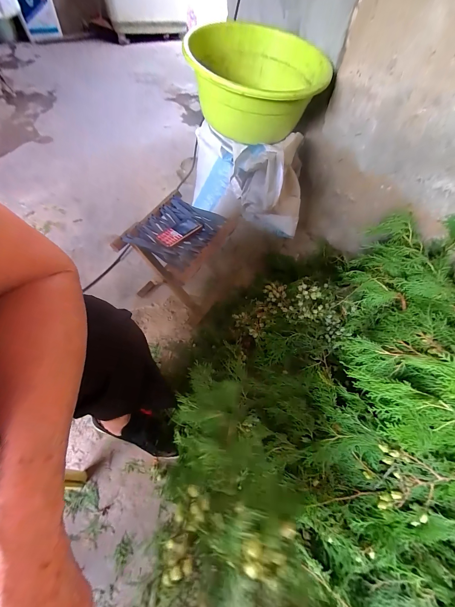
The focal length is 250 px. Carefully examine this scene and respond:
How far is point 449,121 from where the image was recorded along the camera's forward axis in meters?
0.60

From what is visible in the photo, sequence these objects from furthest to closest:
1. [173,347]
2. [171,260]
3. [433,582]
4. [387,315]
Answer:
[173,347] > [171,260] > [387,315] > [433,582]

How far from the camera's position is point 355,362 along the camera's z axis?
0.48 m

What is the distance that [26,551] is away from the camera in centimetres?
14.2

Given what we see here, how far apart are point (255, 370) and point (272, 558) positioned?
1.038 ft

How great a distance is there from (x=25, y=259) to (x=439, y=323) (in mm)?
623

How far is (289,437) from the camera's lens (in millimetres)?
460

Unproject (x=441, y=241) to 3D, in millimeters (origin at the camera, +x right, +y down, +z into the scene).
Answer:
(561, -164, 658)

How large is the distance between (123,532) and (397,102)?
1245mm

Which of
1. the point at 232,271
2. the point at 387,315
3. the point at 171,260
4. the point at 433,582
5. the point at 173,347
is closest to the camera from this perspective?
the point at 433,582

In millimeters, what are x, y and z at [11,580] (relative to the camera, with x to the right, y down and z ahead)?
(-115, 147, 133)

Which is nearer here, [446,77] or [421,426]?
[421,426]

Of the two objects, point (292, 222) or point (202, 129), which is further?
point (202, 129)

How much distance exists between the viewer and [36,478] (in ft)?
0.53

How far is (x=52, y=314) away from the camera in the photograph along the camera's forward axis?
0.680ft

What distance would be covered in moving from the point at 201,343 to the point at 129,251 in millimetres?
444

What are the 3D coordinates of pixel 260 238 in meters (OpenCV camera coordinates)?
(0.121, -0.238, 0.920)

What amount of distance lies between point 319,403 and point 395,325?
0.699 feet

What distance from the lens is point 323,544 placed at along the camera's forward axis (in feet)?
1.43

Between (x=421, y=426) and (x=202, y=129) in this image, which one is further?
(x=202, y=129)

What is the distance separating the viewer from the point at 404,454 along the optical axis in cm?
40.5

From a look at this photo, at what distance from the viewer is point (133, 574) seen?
0.47 metres

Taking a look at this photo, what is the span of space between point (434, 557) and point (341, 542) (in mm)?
125
